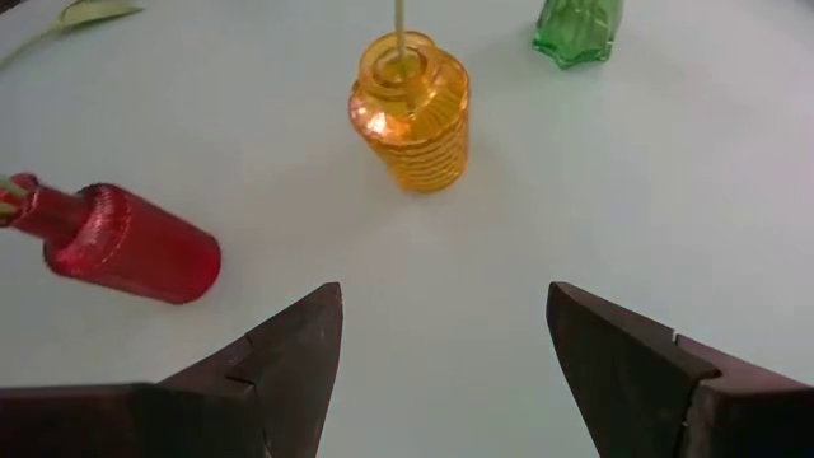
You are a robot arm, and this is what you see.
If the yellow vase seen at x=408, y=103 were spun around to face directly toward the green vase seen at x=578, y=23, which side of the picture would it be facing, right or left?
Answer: Right
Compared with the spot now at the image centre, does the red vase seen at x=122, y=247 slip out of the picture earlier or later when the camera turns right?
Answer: Earlier
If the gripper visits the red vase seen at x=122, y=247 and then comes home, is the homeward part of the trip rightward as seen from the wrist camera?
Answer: Yes
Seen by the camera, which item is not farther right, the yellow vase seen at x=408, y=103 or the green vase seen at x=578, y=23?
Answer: The yellow vase
